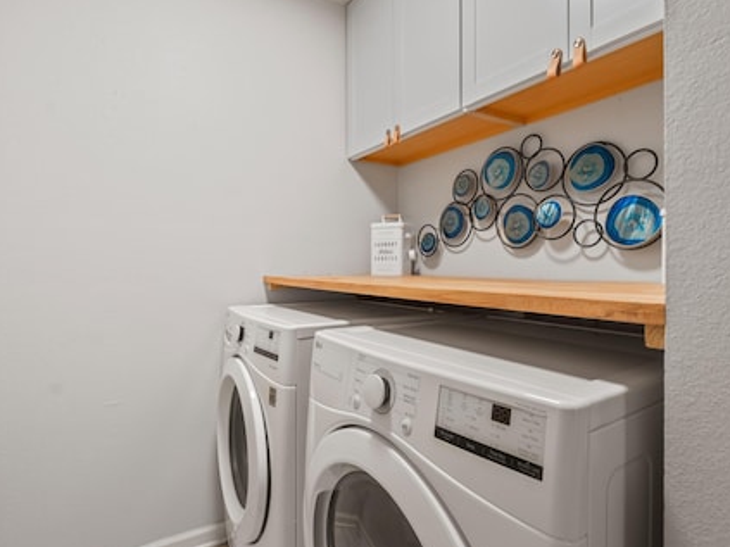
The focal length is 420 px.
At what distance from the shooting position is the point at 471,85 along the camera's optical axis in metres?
1.27

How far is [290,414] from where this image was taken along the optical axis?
39.3 inches

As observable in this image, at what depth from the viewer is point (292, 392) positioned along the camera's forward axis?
3.30 feet

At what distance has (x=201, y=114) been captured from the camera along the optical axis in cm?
163

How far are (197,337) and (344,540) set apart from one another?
100cm

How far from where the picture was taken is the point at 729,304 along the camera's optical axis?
449 mm

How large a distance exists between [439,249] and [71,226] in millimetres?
1364

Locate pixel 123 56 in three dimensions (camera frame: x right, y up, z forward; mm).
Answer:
(-844, 756, 1492)

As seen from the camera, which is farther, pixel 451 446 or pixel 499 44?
pixel 499 44

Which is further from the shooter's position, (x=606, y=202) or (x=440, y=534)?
(x=606, y=202)

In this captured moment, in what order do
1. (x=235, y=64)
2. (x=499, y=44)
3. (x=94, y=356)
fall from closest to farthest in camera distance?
(x=499, y=44), (x=94, y=356), (x=235, y=64)

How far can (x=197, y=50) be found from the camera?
1.62 m

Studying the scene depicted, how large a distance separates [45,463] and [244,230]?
1023 mm

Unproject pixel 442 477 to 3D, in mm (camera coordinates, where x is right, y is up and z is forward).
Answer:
(106, -280, 579)

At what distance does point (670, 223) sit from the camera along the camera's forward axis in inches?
19.7

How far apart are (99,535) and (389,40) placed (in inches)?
81.5

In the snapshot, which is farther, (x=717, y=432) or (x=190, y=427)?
(x=190, y=427)

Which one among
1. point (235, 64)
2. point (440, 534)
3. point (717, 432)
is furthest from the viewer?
point (235, 64)

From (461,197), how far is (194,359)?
4.01 feet

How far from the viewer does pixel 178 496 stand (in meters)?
1.57

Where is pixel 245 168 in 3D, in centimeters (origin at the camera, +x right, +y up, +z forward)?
(-48, 42, 172)

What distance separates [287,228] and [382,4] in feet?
3.17

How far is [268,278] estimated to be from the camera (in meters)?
1.71
